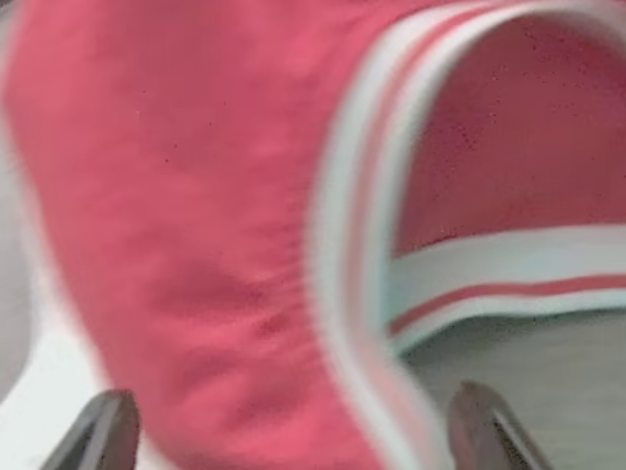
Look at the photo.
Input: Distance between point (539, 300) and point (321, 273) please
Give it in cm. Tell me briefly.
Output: approx 7.0 centimeters
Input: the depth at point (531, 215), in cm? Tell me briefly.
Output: Depth: 19.4 centimeters.
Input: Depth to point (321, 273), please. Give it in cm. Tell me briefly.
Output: The camera is 14.7 centimeters from point (321, 273).
